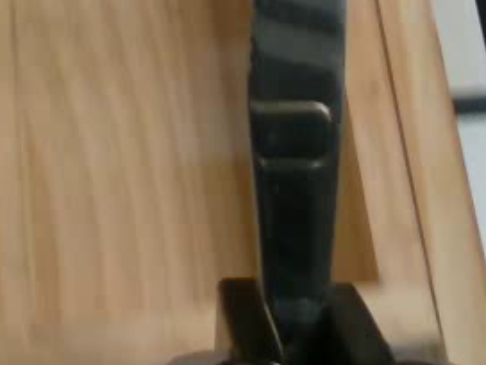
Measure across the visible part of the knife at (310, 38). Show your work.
Real size ≈ 1.3 cm
Edges: (252, 36), (343, 40)
Size in the image = √((343 − 252)² + (40 − 36)²) = 91 px
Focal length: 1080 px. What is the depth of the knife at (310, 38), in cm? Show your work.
Distance = focal length × real size ÷ size in the image = 1080 × 1.3 ÷ 91 = 15.4 cm
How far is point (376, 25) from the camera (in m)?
0.341
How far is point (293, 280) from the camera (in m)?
0.168
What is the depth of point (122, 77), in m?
0.423
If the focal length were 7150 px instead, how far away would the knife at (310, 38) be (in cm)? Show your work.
Distance = focal length × real size ÷ size in the image = 7150 × 1.3 ÷ 91 = 102.1 cm
